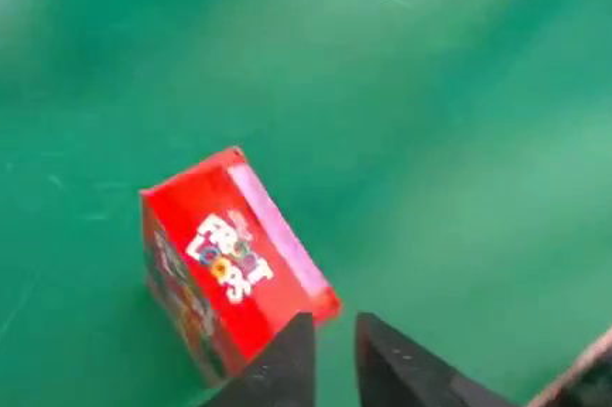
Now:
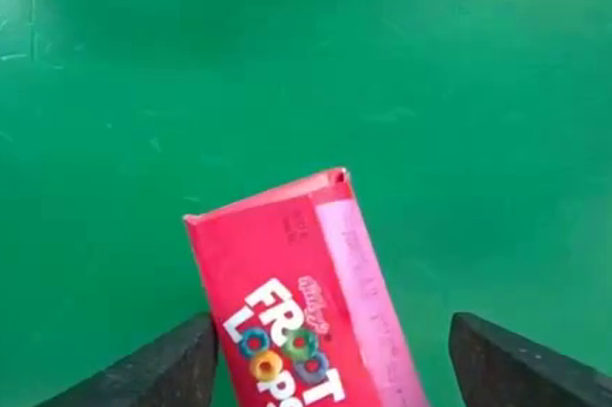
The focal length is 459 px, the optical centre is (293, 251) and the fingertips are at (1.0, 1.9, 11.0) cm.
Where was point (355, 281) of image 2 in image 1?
[263, 210]
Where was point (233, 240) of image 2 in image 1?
[178, 199]
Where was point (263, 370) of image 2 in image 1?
[220, 271]
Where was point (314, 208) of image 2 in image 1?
[227, 171]
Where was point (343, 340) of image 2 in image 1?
[265, 243]
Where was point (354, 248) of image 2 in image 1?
[257, 191]
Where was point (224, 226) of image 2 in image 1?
[169, 192]
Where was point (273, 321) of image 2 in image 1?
[218, 240]
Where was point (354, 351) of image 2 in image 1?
[272, 248]
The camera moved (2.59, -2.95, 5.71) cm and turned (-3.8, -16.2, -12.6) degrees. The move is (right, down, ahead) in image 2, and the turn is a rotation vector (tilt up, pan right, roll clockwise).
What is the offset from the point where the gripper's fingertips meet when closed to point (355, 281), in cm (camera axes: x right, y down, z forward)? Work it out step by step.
Same point in image 1: (263, 210)
Lens distortion: small
With the camera's turn undone = (263, 210) rotated by (3.8, 16.2, 12.6) degrees = (407, 187)
Shift in y = 187 - 281 = -94 px
Pixels from centre = 187 - 251 = -64 px
Depth = (focal length * move down - pixels from centre * move ahead) / shift = (459 * (-2.95) - (-64) * 5.71) / (-94) = (-1354.05 - (-365.44)) / (-94) = -988.61 / (-94) = 10.5 cm
Right of the camera = (x - centre x) * depth / focal length = (355 - 293) * 10.5 / 459 = 1.4 cm
Down from the camera = (y - centre y) * depth / focal length = (281 - 251) * 10.5 / 459 = 0.7 cm
Offset = (right, down, depth) - fingertips = (1.4, 0.7, 10.5) - (1.0, 1.9, 11.0) = (0.4, -1.2, -0.5) cm
Between the fingers? maybe
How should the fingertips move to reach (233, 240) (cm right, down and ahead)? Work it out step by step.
Same point in image 1: (178, 199)
Lens distortion: small
With the camera's turn undone = (178, 199) rotated by (3.8, 16.2, 12.6) degrees = (326, 160)
Shift in x = 326 - 233 = 93 px
Pixels from centre = 326 - 293 = 33 px
Depth = (focal length * move right - pixels from centre * move ahead) / shift = (459 * 2.59 - 33 * 5.71) / 93 = (1188.81 - 188.43) / 93 = 1000.38 / 93 = 10.8 cm
Right of the camera = (x - centre x) * depth / focal length = (233 - 293) * 10.8 / 459 = -1.4 cm
Down from the camera = (y - centre y) * depth / focal length = (240 - 251) * 10.8 / 459 = -0.3 cm
Offset = (right, down, depth) - fingertips = (-1.4, -0.3, 10.8) - (1.0, 1.9, 11.0) = (-2.4, -2.2, -0.2) cm
Between the fingers? no
